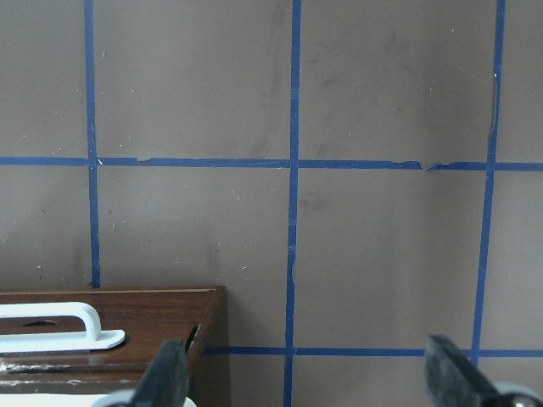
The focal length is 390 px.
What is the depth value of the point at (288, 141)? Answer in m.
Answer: Approx. 0.473 m.
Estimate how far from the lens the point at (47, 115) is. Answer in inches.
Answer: Approx. 18.5 in.
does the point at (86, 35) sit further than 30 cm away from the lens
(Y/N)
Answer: Y.
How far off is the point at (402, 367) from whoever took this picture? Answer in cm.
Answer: Approx. 50.6 cm.
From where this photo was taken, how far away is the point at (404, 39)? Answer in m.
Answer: Approx. 0.459 m.
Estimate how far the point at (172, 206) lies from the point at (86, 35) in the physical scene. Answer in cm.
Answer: Approx. 22.3 cm.
